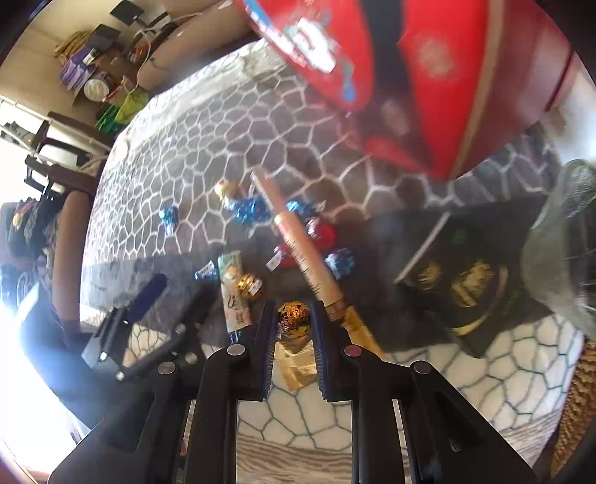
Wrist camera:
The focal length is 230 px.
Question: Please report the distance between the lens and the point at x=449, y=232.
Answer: ~10.8cm

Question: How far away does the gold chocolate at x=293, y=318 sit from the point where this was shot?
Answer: ~11.5cm

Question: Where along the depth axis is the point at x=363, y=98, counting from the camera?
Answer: ~8.7cm

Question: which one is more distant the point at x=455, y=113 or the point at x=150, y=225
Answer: The point at x=150, y=225

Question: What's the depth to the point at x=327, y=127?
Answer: ~18.6cm

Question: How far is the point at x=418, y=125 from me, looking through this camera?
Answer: ~6.1cm

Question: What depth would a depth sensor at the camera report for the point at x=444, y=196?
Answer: ~13.7cm

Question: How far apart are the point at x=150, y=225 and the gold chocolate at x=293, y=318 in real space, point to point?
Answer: ~25.6cm

